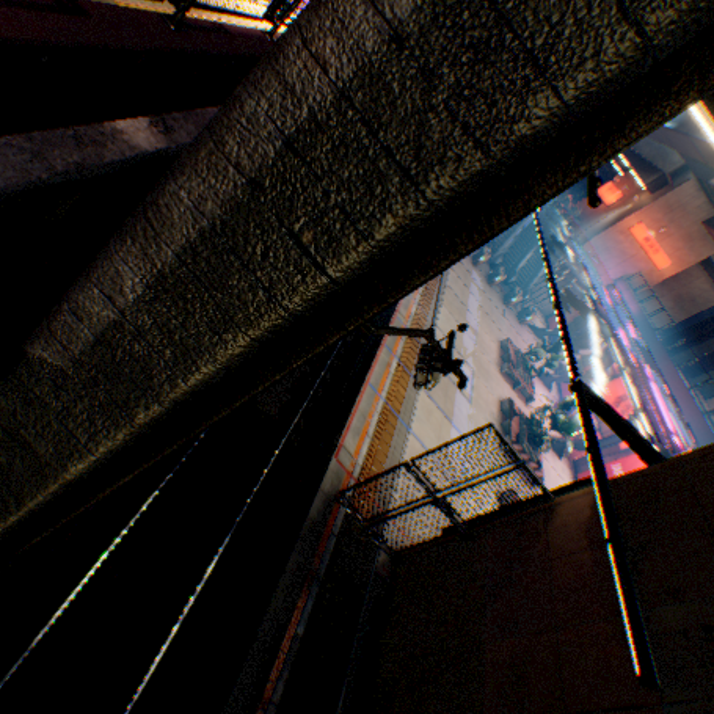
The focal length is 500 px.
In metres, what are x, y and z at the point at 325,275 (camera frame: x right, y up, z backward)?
(-0.22, 0.54, -3.23)

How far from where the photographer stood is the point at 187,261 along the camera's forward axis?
3.41m

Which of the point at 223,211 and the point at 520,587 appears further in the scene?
the point at 520,587

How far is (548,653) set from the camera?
998 cm

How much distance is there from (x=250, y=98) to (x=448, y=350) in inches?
240

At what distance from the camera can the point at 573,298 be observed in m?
19.1

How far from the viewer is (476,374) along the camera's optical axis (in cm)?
2773

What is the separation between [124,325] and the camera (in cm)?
385

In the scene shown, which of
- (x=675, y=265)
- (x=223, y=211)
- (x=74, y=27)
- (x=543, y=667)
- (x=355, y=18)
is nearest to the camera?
(x=355, y=18)

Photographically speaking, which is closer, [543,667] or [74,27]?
[74,27]

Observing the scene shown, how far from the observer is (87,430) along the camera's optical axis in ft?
15.1

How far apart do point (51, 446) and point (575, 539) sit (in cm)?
1054

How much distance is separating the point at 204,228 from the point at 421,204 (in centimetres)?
145

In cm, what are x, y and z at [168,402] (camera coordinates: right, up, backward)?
(-161, -38, -416)

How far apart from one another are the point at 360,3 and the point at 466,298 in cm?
3201

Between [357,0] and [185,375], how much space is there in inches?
112

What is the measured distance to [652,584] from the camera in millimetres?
9779

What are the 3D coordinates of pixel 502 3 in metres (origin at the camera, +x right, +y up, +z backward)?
(0.68, 1.67, -2.31)

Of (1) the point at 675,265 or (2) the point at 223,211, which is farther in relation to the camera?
(1) the point at 675,265

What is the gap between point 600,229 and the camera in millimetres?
45367

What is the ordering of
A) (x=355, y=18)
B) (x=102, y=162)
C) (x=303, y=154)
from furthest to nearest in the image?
(x=102, y=162) → (x=303, y=154) → (x=355, y=18)

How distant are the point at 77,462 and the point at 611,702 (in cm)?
881

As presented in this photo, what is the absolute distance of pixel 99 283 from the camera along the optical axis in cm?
370
